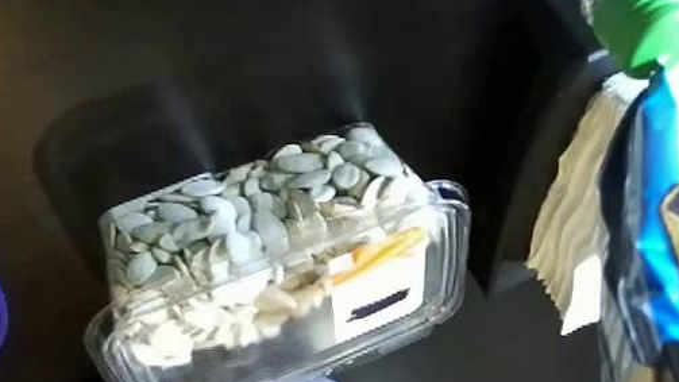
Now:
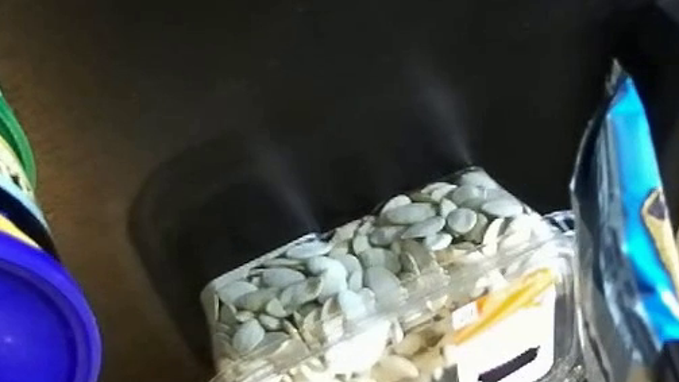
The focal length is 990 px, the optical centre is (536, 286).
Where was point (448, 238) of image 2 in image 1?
[332, 191]
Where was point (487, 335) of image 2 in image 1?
[362, 278]
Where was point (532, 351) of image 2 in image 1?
[402, 292]
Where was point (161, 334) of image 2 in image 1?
[59, 251]
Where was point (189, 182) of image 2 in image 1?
[93, 127]
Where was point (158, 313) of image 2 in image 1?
[57, 232]
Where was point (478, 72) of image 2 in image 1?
[371, 43]
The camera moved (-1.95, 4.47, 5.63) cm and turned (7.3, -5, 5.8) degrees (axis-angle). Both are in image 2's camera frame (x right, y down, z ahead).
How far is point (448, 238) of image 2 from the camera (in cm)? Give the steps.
Same point in image 1: (332, 191)
Lens distortion: small
Without the rotation = (332, 191) rotated by (-7.3, 5, -5.8) degrees = (419, 334)
Parallax in y = 334 − 238 = 96 px
Pixels from centre = 334 − 286 = 48 px
Depth = (focal length × move down − pixels from centre × move ahead) ÷ parallax = (990 × 4.47 − 48 × 5.63) ÷ 96 = (4425.3 − 270.24) ÷ 96 = 4155.06 ÷ 96 = 43.3 cm
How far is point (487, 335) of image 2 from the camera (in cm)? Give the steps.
Same point in image 1: (362, 278)
Lens distortion: small
Without the rotation = (362, 278) rotated by (-7.3, 5, -5.8) degrees = (455, 417)
Parallax in y = 417 − 335 = 82 px
Pixels from centre = 417 − 286 = 131 px
Depth = (focal length × move down − pixels from centre × move ahead) ÷ parallax = (990 × 4.47 − 131 × 5.63) ÷ 82 = (4425.3 − 737.53) ÷ 82 = 3687.77 ÷ 82 = 45.0 cm
